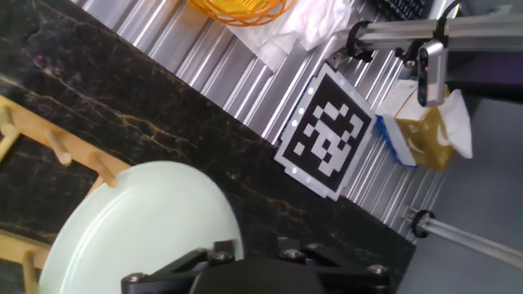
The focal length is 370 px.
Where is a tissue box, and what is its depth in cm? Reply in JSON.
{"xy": [420, 121], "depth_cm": 61.2}
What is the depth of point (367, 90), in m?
0.657
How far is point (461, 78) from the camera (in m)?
0.636
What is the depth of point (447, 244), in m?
0.951
